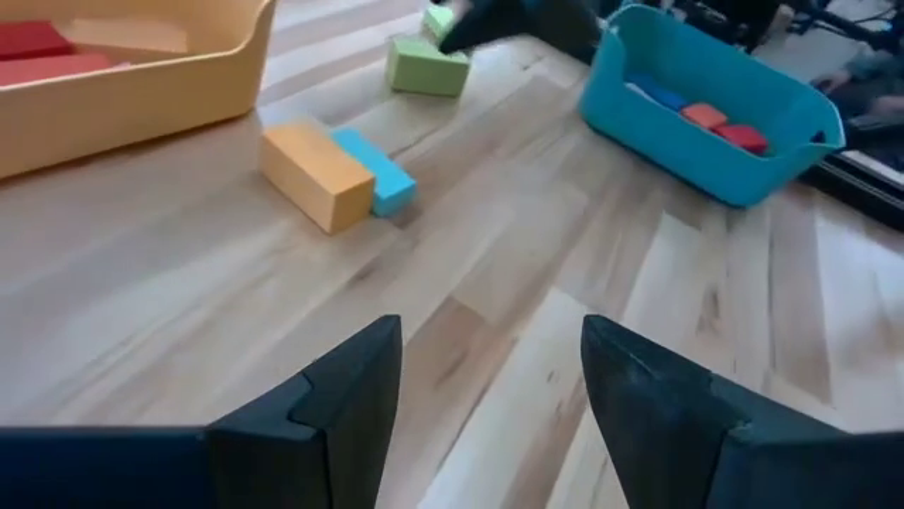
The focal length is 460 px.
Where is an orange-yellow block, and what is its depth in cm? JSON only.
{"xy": [318, 176], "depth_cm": 23.2}
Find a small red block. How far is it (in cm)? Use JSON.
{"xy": [752, 136], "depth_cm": 43.9}
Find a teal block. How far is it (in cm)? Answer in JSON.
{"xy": [393, 191], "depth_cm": 26.2}
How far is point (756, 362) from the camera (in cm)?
27.7
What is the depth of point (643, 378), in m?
0.079
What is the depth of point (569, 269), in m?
0.284
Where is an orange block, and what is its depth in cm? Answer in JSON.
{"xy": [704, 112], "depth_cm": 43.7}
